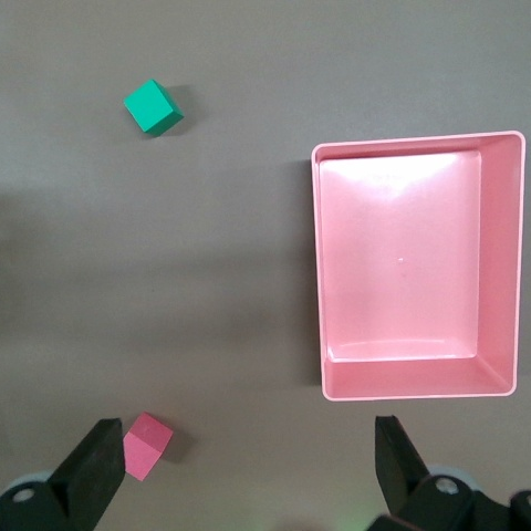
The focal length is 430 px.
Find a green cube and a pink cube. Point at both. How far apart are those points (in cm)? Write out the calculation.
Green cube: pixel (151, 105), depth ≈ 55.2 cm
Pink cube: pixel (146, 439), depth ≈ 64.0 cm
Gap in the image plane ≈ 47.0 cm
Depth gap = 64.0 − 55.2 = 8.8 cm
Distance = √(gap in the image plane² + depth gap²) = √(47.0² + 8.8²) = 47.8 cm
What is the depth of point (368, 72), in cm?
57.0
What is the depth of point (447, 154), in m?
0.582
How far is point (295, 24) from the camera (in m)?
0.565
